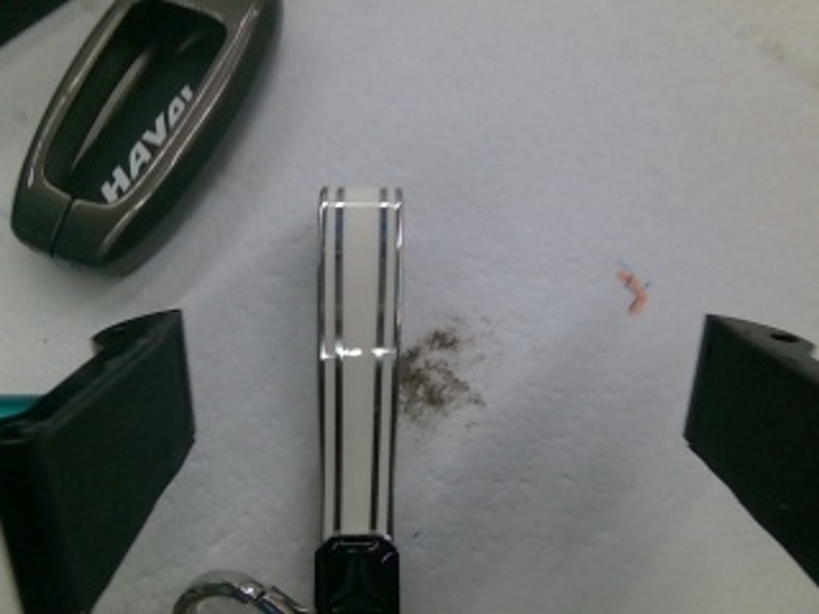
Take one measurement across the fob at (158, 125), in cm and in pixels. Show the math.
Physical size ≈ 3.8 cm
Edge pixels: (64, 79), (211, 152)
Apparent size = √((211 - 64)² + (152 - 79)²) = 164 px
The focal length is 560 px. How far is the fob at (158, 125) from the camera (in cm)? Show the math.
Distance from the camera = focal length × physical size / apparent size = 560 × 3.8 / 164 = 13.0 cm
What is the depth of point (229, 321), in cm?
12.8
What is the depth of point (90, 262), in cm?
11.8
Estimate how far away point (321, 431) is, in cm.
11.3
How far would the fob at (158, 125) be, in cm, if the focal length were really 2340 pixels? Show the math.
Distance from the camera = focal length × physical size / apparent size = 2340 × 3.8 / 164 = 54.2 cm
